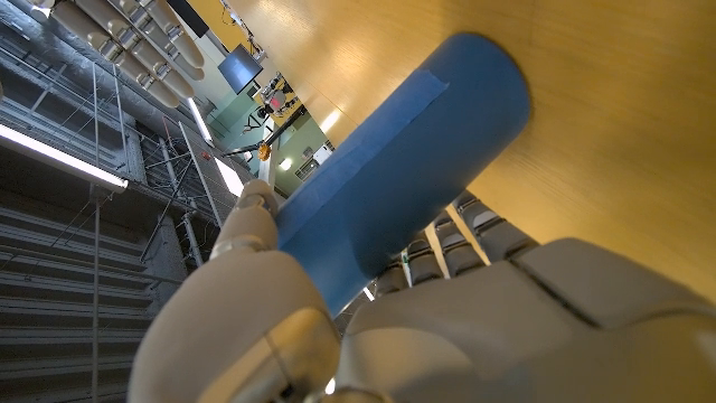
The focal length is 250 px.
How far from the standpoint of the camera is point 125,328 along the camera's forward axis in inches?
126.89

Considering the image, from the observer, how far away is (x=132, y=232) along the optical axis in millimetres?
4060

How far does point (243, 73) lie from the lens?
10.990 feet

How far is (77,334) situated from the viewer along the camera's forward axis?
9.017 feet

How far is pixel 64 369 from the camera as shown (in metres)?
2.456

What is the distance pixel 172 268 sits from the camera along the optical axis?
364.4 cm
